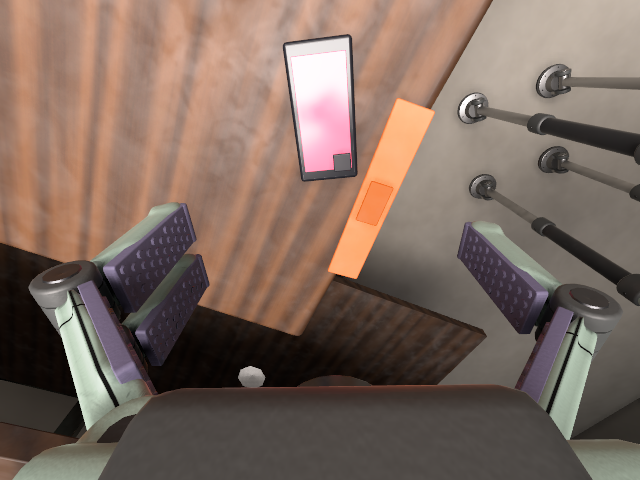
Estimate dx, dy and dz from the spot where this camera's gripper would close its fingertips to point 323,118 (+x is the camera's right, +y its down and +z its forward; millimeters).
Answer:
(0, -145, 207)

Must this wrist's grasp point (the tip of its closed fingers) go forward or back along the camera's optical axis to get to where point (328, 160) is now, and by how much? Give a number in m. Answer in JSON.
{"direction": "forward", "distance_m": 0.231}

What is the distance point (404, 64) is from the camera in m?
0.321

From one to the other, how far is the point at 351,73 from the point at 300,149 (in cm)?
10.1

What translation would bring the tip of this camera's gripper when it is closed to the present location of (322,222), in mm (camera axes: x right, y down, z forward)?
(0, -27, 286)

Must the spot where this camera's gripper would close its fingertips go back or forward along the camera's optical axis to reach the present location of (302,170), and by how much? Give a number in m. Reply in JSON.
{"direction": "forward", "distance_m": 0.240}

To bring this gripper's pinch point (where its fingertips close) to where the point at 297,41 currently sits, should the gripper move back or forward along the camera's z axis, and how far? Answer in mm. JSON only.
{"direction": "forward", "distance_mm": 173}

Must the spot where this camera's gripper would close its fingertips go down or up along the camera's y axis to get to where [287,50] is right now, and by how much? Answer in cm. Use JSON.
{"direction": "up", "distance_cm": 20.5}

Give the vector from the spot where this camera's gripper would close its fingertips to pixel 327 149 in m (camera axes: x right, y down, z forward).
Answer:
(0.005, -0.114, 0.225)

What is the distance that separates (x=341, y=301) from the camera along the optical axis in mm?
819

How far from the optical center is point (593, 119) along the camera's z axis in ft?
3.292

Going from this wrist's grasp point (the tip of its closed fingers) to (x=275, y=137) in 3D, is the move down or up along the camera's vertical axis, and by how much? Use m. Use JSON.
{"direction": "up", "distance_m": 0.130}

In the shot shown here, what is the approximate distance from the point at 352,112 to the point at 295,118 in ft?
0.222

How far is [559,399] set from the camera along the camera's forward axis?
6.0cm

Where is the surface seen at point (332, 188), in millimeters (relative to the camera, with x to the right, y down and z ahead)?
(17, -70, 393)

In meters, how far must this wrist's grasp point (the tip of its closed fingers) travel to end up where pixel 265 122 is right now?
0.274

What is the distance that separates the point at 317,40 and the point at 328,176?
14.7cm

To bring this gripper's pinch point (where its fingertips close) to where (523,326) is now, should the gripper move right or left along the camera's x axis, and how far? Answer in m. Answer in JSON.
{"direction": "right", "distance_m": 0.061}

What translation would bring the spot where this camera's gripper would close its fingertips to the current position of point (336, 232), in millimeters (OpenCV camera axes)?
(21, -13, 294)

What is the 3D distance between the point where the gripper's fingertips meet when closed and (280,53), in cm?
28.2
